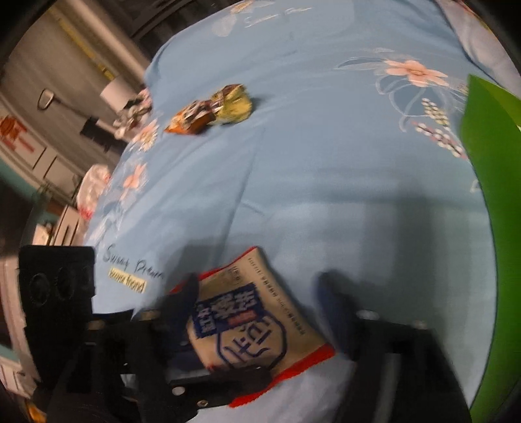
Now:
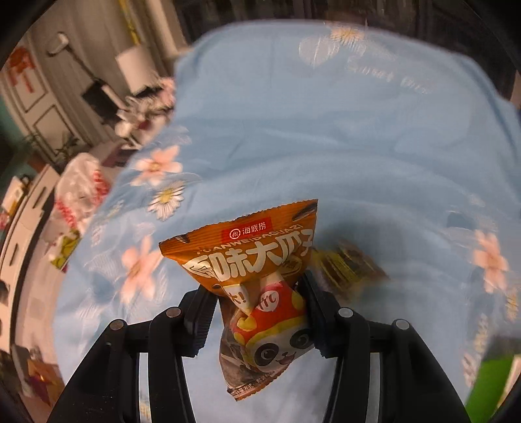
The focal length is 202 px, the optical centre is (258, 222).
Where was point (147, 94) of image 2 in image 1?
[131, 105]
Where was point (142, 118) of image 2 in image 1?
[131, 120]
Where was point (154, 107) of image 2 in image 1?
[138, 110]
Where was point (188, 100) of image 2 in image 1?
[159, 94]
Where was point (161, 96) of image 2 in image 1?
[142, 103]
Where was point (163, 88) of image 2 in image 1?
[141, 99]
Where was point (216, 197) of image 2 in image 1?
hidden
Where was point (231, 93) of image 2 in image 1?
[184, 76]
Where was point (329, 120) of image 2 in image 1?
[247, 60]
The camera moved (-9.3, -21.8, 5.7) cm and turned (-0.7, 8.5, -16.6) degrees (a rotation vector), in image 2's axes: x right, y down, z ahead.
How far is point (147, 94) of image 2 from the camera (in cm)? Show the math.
Match in image 1: (131, 105)
Lens distortion: too large to triangulate
Estimated depth ~ 43.3 cm
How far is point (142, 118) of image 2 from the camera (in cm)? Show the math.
Match in image 1: (131, 120)
Lens distortion: too large to triangulate
Estimated depth ~ 42.7 cm
